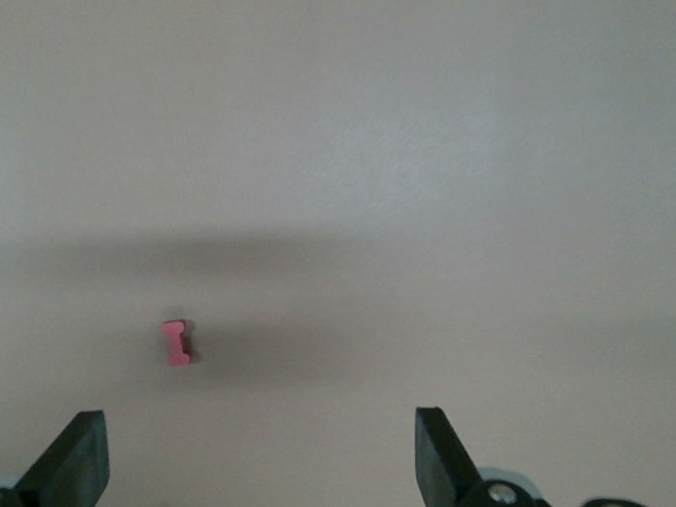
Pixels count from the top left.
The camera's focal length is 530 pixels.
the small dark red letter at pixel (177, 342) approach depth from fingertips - 19.9 cm.
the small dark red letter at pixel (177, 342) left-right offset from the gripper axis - Left by 7.0 cm.
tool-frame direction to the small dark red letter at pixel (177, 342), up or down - Down.
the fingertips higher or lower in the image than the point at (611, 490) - Higher.
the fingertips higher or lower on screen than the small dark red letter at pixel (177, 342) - Lower.
